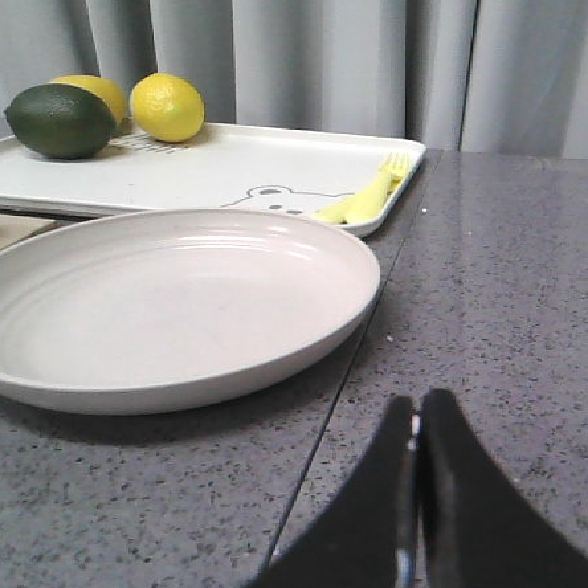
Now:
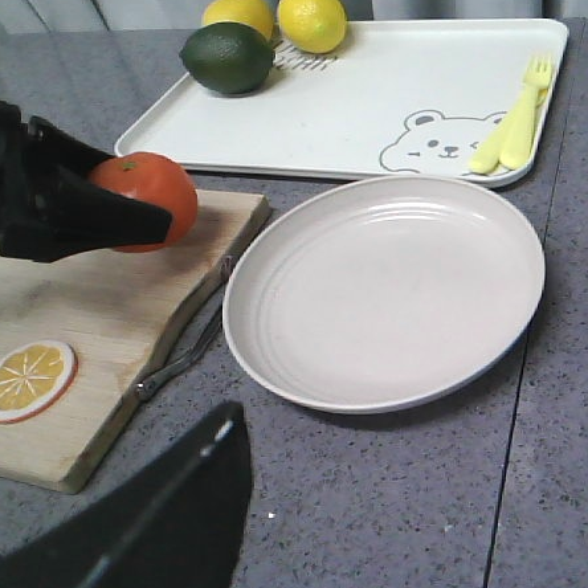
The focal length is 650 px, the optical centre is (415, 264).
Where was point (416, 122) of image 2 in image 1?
[260, 192]
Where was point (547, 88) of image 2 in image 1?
[401, 179]
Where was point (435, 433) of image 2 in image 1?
[207, 449]
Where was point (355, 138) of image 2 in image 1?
[188, 198]
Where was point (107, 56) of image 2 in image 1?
out of view
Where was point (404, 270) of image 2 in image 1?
[213, 296]
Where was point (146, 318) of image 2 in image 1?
out of view
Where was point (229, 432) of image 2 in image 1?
on the gripper
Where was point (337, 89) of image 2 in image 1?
[180, 166]
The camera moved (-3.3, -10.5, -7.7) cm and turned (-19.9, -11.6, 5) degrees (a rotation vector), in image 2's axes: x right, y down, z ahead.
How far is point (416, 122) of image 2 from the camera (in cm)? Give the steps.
Same point in image 1: (260, 192)
Lens distortion: small
Without the rotation = (260, 192) rotated by (19.9, 11.6, -5) degrees = (370, -41)
Parallax in y = -41 - 122 = -163 px
Pixels from centre = -41 - 264 = -305 px
Depth = (focal length × move down - pixels from centre × move ahead) / parallax = (650 × (-10.5) - (-305) × (-7.7)) / (-163) = (-6825 - 2348.5) / (-163) = -9173.5 / (-163) = 56.3 cm
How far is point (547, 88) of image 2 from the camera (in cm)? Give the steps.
Same point in image 1: (401, 179)
Lens distortion: small
Without the rotation = (401, 179) rotated by (19.9, 11.6, -5) degrees = (522, -81)
Parallax in y = -81 - 88 = -169 px
Pixels from centre = -81 - 264 = -345 px
Depth = (focal length × move down - pixels from centre × move ahead) / parallax = (650 × (-10.5) - (-345) × (-7.7)) / (-169) = (-6825 - 2656.5) / (-169) = -9481.5 / (-169) = 56.1 cm
